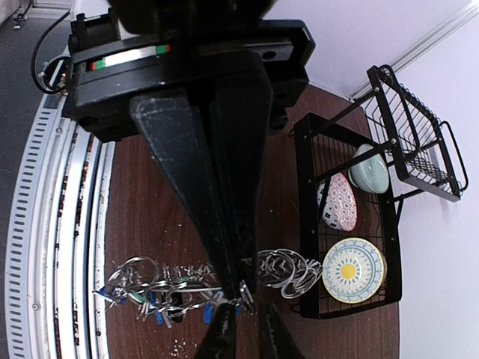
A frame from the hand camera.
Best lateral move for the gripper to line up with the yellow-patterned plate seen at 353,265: right.
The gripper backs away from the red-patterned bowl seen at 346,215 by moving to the left.
